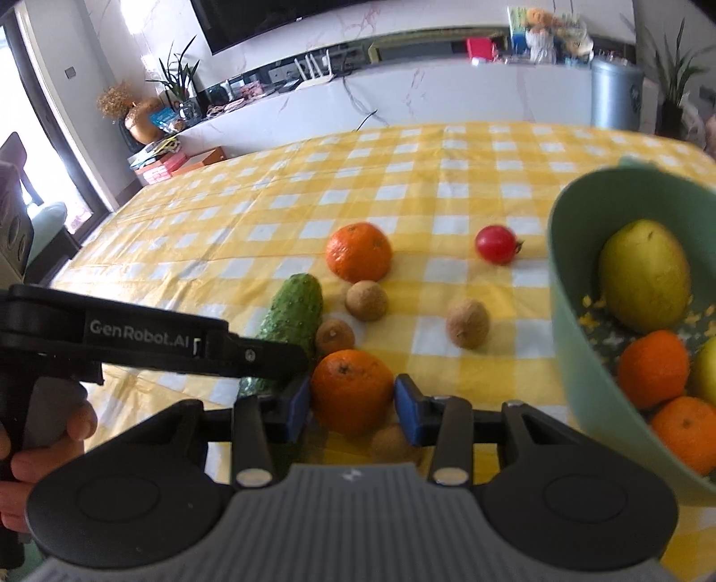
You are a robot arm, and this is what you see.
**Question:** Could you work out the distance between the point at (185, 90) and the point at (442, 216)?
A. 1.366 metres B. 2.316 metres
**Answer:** B

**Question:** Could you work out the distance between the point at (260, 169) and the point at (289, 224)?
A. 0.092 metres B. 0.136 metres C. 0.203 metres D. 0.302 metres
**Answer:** C

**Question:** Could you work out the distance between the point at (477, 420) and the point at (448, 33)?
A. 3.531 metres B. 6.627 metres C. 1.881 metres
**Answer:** C

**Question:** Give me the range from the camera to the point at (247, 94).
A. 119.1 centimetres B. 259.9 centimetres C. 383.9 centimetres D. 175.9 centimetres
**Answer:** D

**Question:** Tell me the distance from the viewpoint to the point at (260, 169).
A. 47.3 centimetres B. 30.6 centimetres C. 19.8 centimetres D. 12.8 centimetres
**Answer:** A

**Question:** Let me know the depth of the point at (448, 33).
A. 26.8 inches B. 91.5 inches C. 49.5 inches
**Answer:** C

